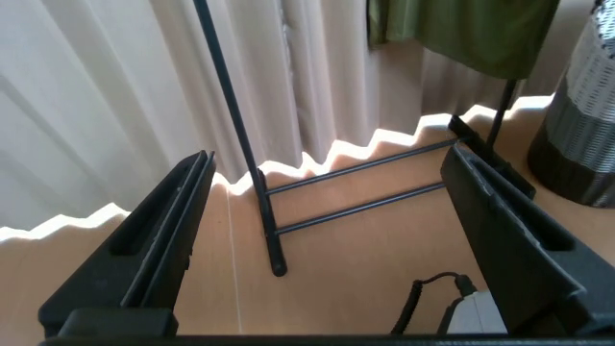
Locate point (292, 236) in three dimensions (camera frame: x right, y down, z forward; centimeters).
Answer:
(-3.4, 19.3, 96.5)

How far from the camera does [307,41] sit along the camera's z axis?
812mm

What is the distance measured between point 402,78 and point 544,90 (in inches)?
22.51

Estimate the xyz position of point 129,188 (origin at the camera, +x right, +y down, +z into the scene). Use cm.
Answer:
(-59.6, 5.2, 107.7)

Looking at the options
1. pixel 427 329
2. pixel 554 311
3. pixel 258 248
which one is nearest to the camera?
pixel 554 311

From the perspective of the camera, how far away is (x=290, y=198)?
1.069m

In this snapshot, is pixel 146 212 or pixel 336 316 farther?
pixel 336 316

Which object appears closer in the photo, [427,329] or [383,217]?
[427,329]

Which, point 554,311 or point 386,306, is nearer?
point 554,311

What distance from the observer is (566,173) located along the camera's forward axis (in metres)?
0.843

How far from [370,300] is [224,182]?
25.14 inches

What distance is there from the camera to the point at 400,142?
117.8 cm

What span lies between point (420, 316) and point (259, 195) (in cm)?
53.1

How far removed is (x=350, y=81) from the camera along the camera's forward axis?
963 millimetres

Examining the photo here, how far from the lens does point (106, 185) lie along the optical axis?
103.4 cm

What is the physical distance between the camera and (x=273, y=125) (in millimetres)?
1037

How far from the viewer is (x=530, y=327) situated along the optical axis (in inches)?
4.27

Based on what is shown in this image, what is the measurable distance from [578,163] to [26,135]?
1451 mm

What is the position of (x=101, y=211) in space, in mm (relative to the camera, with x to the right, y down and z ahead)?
(-718, 136, 1117)

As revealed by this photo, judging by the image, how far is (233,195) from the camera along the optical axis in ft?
3.669

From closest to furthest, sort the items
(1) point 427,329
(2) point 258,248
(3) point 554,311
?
(3) point 554,311 → (1) point 427,329 → (2) point 258,248

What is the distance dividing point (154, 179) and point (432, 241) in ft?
3.013

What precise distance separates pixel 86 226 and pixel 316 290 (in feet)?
2.880
